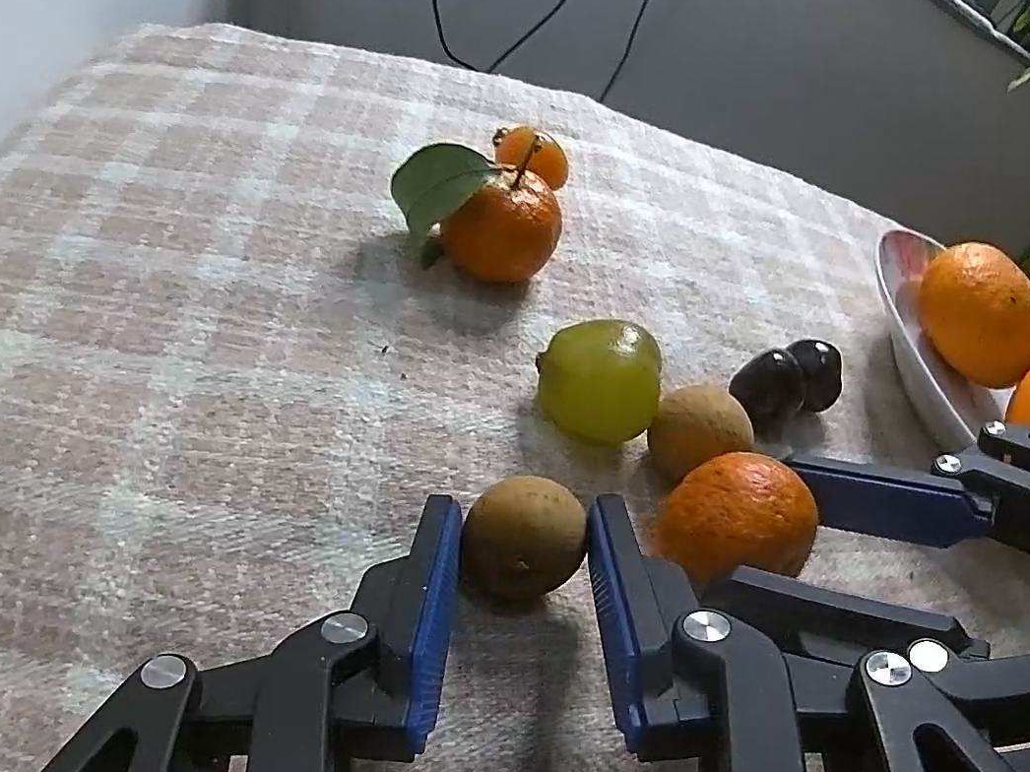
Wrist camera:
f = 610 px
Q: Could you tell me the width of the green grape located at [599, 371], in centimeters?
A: I'd estimate 3.1 cm.
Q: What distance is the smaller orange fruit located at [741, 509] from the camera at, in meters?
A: That's 0.121 m.
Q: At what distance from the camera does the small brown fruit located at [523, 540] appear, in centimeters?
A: 11.4 cm.
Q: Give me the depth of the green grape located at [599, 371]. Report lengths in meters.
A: It's about 0.150 m away.
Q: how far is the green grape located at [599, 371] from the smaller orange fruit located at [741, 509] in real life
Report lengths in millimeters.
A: About 50 mm.
